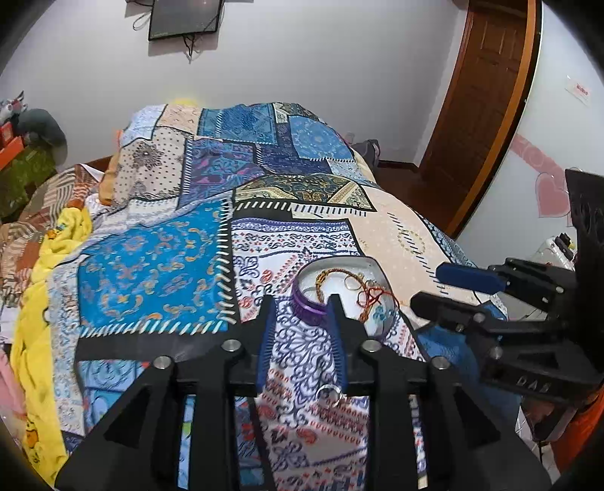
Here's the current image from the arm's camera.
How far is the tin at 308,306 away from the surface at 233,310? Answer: Approx. 74 millimeters.
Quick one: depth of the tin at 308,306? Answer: Approx. 197 millimeters.
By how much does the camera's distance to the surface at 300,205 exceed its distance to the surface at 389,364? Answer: Approx. 269 millimeters.
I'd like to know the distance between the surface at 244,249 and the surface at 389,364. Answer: Approx. 219 millimeters.
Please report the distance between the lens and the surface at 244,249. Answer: Approx. 260 millimeters.
